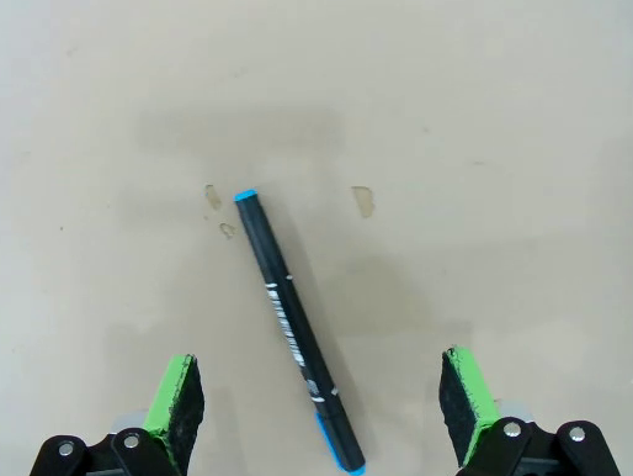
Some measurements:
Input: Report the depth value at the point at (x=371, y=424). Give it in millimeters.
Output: 175 mm
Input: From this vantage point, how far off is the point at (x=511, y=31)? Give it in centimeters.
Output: 15.4 cm
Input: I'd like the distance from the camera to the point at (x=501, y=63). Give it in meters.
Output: 0.156 m
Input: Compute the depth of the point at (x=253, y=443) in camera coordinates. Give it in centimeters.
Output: 17.6 cm
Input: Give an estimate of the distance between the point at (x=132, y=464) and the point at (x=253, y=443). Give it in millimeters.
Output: 102 mm
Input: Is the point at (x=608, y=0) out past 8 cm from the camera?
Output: yes
